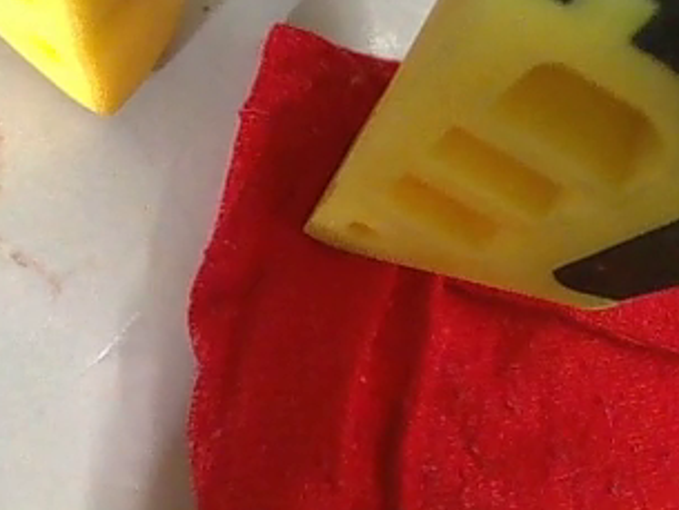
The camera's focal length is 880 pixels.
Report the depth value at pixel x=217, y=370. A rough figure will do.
10 centimeters
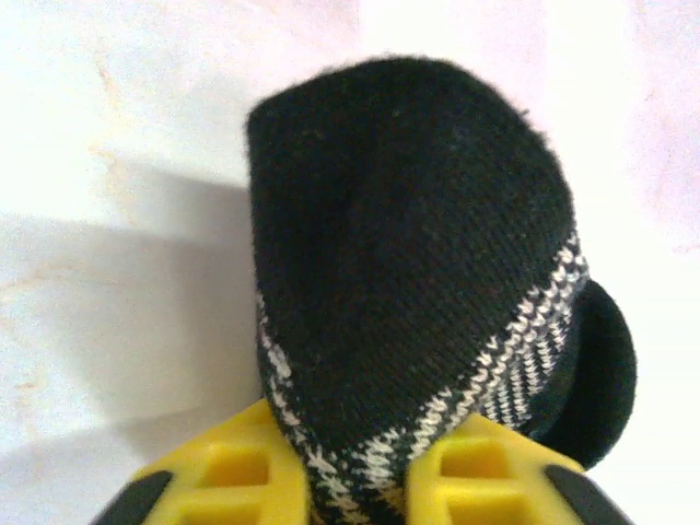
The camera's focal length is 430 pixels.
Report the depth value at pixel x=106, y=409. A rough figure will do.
8 centimeters
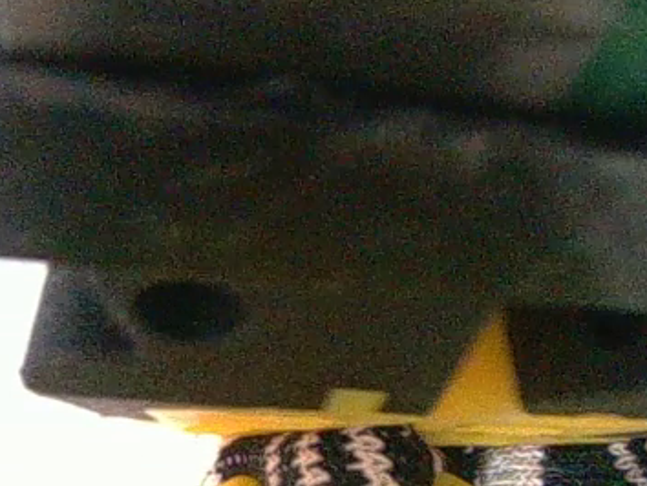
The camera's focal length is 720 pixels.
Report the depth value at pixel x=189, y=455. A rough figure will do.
14 centimeters
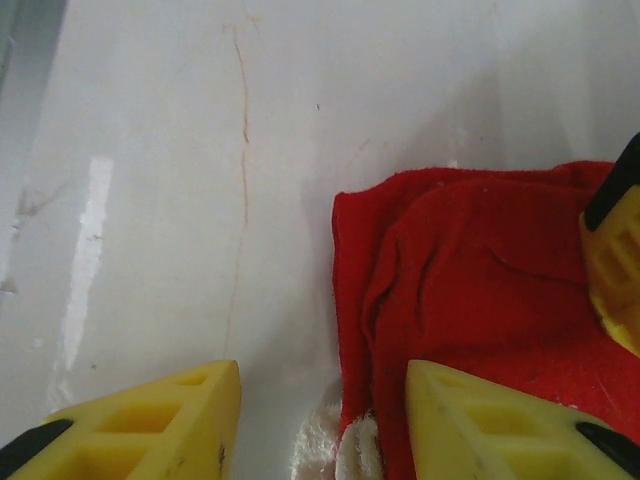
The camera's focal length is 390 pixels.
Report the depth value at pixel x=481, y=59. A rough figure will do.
13 centimeters
